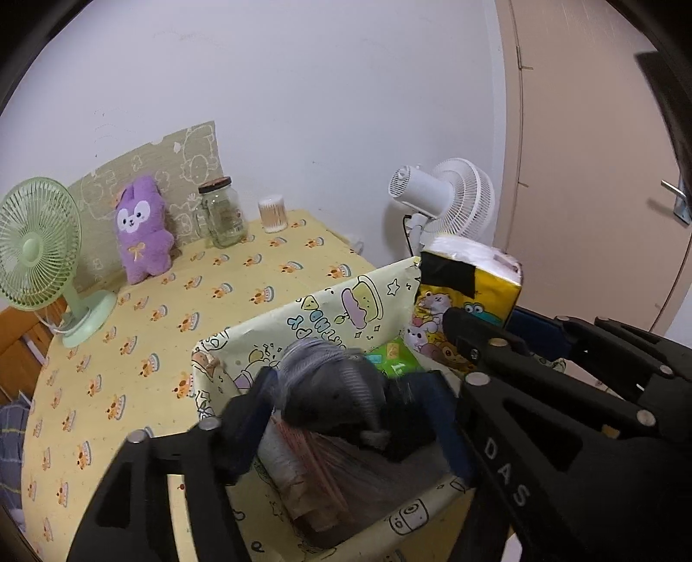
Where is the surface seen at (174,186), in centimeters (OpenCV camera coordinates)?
(-40.0, -26.6, 47.2)

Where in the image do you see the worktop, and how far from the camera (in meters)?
(182, 303), 0.367 meters

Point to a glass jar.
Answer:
[222,212]

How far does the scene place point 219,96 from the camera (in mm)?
408

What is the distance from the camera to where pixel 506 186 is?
0.902 meters

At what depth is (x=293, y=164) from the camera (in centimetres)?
59.0

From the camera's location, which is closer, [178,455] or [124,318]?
[178,455]

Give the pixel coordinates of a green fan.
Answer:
(38, 255)

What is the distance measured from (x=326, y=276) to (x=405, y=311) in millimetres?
174

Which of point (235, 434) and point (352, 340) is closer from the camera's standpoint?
point (235, 434)

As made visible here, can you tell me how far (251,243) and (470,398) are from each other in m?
0.526

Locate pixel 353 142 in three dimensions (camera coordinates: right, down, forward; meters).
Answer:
(0.012, -0.429, 0.624)

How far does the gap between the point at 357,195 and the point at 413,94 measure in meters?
0.379

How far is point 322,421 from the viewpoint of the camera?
0.114m

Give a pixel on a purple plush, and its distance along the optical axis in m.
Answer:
(140,229), 0.402 m

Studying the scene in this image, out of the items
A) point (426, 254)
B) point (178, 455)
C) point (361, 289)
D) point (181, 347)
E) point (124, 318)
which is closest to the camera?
point (178, 455)

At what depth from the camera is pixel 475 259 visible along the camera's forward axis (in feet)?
0.358

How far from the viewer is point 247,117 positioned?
18.50 inches

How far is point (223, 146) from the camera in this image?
48.4 centimetres

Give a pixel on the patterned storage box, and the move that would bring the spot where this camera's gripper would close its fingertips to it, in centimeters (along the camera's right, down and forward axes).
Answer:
(346, 311), offset (-0.2, -2.8, 7.3)

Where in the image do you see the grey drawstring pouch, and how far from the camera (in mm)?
[332, 389], 112 mm

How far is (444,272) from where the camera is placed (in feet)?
0.387

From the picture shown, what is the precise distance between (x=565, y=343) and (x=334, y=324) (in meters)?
0.157
